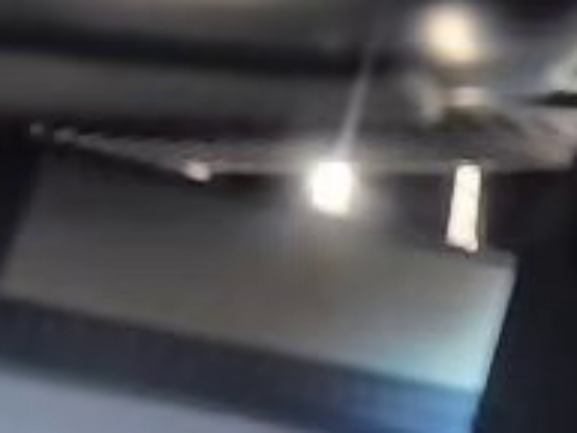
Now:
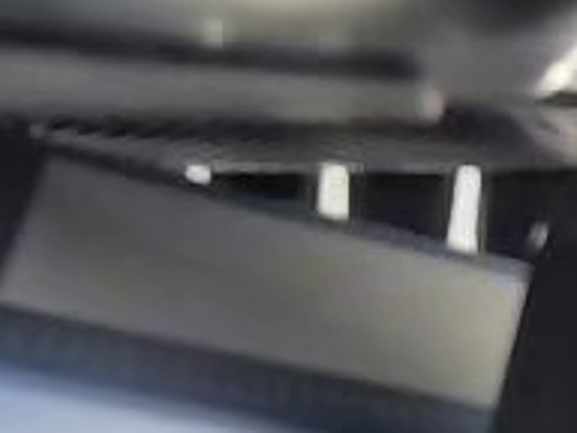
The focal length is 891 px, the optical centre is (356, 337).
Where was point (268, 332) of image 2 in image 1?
moved
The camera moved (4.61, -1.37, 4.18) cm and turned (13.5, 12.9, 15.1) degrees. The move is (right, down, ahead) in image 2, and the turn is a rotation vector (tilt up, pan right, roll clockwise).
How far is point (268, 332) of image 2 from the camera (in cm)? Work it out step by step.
In image 1: it moved, so can't triangulate
Depth: about 8.7 cm
